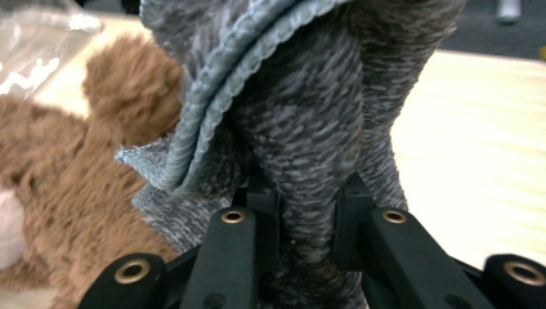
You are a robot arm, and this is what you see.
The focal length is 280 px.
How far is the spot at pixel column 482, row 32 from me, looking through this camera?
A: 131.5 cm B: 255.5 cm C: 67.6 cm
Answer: A
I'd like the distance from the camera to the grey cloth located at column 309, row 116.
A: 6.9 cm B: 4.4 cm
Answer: A
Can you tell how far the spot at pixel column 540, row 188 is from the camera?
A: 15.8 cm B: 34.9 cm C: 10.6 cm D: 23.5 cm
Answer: D
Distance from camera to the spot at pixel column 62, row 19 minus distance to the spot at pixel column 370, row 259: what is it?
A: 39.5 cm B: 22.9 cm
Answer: A
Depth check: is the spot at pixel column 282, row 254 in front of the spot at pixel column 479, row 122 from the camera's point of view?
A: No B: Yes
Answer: B
